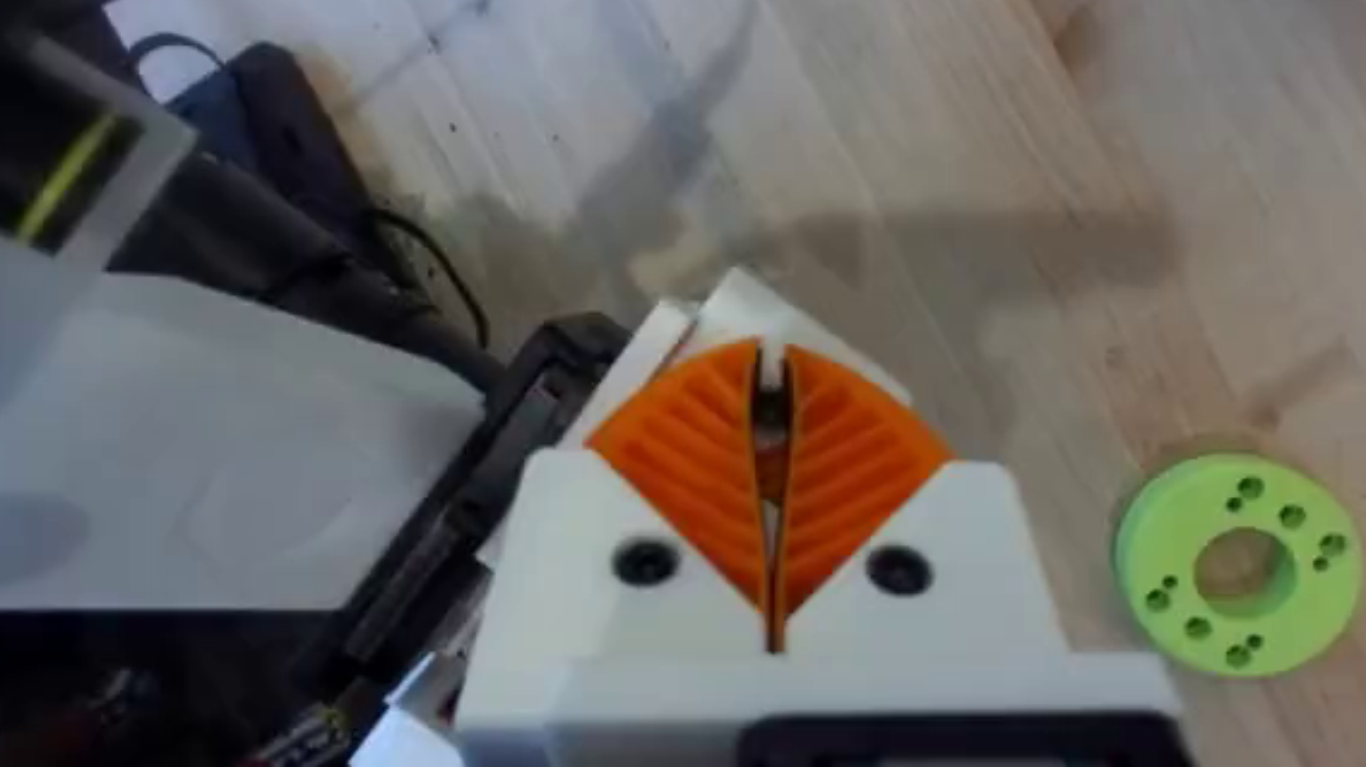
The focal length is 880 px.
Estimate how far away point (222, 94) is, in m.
0.388
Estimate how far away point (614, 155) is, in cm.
38.1
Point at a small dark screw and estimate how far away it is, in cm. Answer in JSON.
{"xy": [898, 571], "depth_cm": 11.9}
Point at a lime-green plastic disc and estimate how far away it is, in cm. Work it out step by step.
Location: (1246, 635)
Endpoints: (1127, 510), (1347, 620)
Apparent size = sqrt((1347 - 1127)**2 + (620 - 510)**2) = 246 px
True size ~ 9.2 cm
Distance = focal length * true size / apparent size = 880 * 9.2 / 246 = 32.9 cm
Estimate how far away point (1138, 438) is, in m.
0.365
